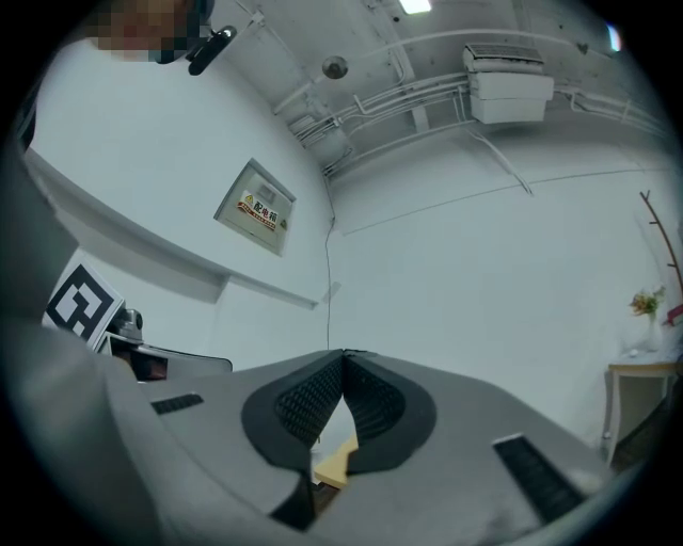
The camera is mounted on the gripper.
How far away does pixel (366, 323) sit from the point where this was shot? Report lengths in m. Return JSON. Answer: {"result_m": 1.035}
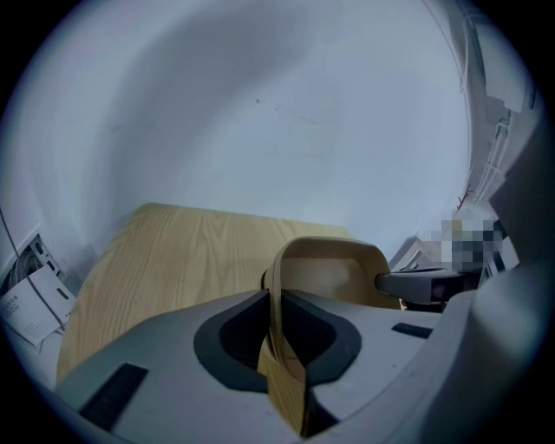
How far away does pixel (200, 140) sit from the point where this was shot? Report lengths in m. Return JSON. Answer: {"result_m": 0.200}
